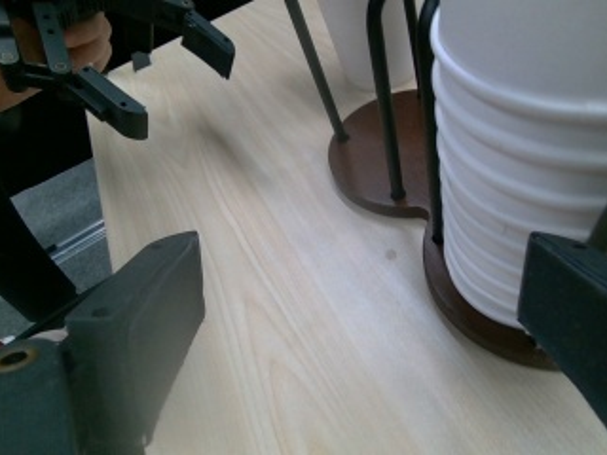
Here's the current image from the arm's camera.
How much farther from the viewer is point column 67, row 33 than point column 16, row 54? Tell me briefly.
by 41 millimeters
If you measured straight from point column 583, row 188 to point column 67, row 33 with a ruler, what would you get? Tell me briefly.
It comes to 276 millimeters.
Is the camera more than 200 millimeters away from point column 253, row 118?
yes
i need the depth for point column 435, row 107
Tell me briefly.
Depth: 146 millimeters.
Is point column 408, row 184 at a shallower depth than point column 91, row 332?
no
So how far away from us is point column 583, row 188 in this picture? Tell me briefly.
Approximately 97 millimeters.
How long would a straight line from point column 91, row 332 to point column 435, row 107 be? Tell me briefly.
129 millimeters
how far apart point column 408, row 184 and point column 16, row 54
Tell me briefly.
Somewhere around 210 millimeters.
